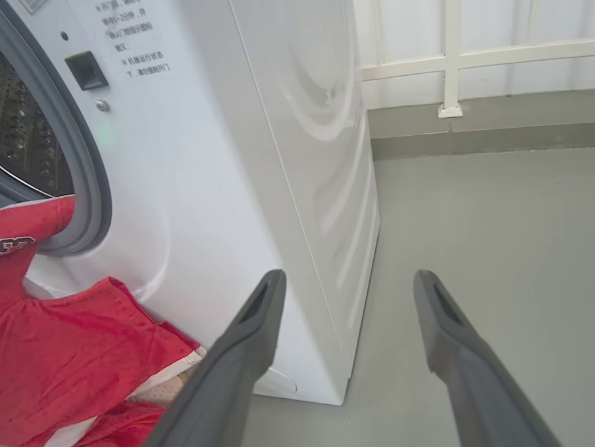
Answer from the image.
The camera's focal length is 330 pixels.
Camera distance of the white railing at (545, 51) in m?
0.718

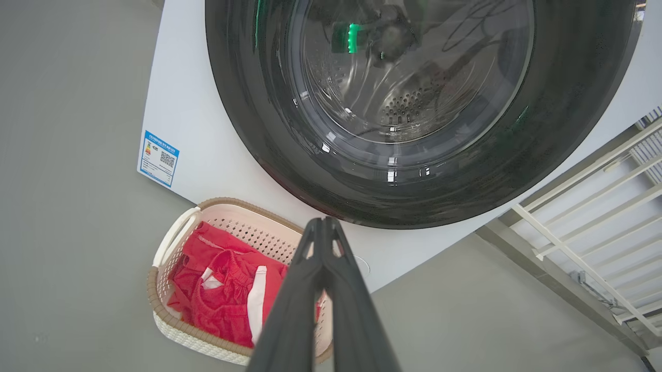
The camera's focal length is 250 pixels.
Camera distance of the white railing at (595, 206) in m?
1.140

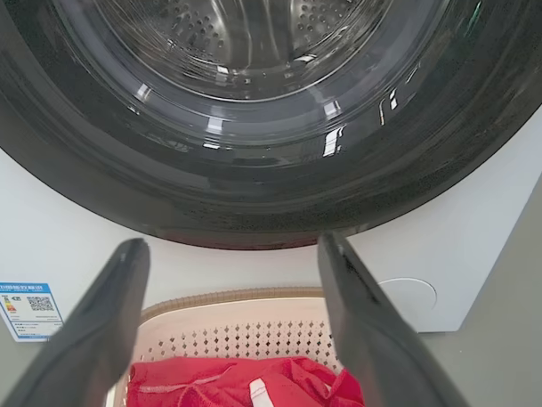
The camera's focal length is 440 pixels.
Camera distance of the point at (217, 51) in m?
0.337

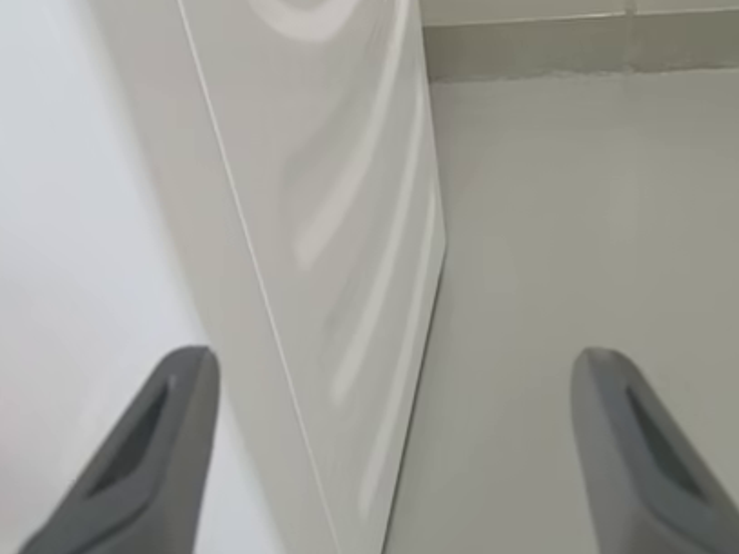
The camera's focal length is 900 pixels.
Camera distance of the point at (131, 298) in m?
0.287

